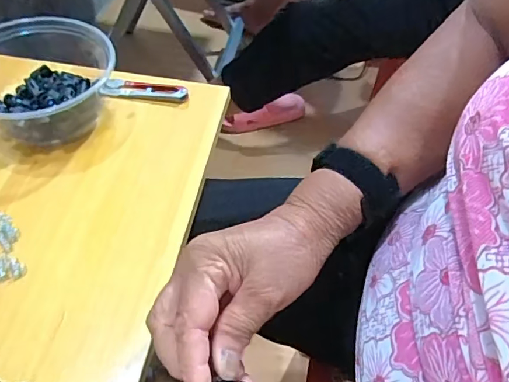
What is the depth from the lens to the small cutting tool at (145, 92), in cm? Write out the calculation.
Opposite edges: (103, 87), (188, 96)
True size across the view ≈ 8.6 cm
Apparent size = sqrt((188 - 103)^2 + (96 - 87)^2) = 85 px
Focal length ≈ 470 px
Distance = focal length * true size / apparent size = 470 * 8.6 / 85 = 47.6 cm
